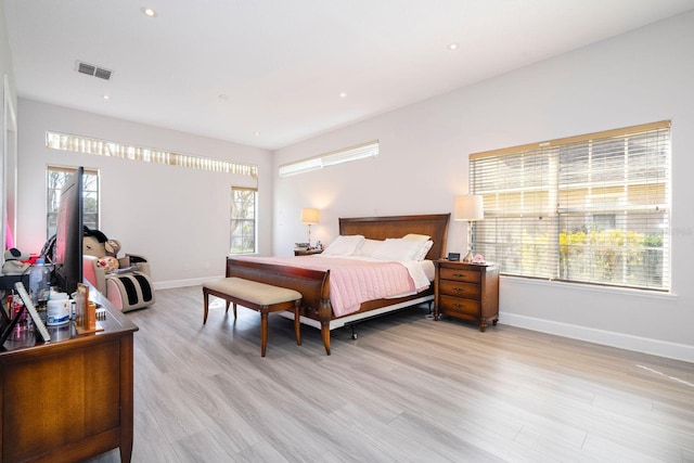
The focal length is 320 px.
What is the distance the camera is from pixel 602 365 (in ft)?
8.64

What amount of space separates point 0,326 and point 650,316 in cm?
446

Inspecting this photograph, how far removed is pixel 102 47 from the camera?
3221mm

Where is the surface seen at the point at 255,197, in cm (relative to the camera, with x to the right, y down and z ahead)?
(-206, -75, 725)

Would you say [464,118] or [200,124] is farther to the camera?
[200,124]

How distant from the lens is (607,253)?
318 centimetres

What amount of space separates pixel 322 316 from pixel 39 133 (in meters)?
5.10

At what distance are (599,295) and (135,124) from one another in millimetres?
6994

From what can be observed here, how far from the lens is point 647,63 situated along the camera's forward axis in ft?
9.63

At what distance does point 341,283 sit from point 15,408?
220 centimetres

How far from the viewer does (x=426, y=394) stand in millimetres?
2176

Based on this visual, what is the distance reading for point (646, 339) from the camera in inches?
114

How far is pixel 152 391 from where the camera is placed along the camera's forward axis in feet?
7.19

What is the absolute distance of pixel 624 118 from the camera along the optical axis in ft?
10.0

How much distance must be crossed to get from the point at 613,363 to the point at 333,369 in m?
2.31

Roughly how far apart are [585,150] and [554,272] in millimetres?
1304

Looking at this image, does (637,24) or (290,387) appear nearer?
(290,387)

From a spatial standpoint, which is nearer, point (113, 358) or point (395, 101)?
point (113, 358)

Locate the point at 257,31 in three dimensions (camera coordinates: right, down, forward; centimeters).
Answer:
(-83, -185, 299)

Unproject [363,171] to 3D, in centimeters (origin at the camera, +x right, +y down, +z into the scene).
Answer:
(28, -101, 546)

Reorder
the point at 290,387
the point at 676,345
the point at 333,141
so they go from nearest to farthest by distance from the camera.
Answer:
the point at 290,387 → the point at 676,345 → the point at 333,141

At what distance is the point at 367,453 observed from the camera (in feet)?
5.27

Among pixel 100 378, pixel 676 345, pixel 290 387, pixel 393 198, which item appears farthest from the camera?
pixel 393 198
